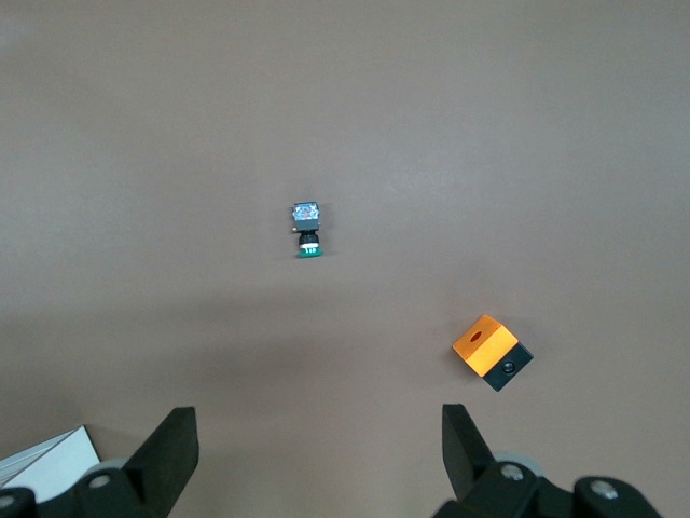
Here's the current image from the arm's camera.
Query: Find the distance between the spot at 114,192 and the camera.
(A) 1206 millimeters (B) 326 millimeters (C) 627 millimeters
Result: C
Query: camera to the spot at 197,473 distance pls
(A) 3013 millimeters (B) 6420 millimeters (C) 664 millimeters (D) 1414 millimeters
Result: C
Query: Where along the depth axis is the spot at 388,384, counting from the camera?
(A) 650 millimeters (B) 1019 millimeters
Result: A
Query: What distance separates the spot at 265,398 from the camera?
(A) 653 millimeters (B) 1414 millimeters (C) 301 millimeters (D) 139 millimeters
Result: A
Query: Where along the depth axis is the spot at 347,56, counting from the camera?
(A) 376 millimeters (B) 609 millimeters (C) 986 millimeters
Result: B
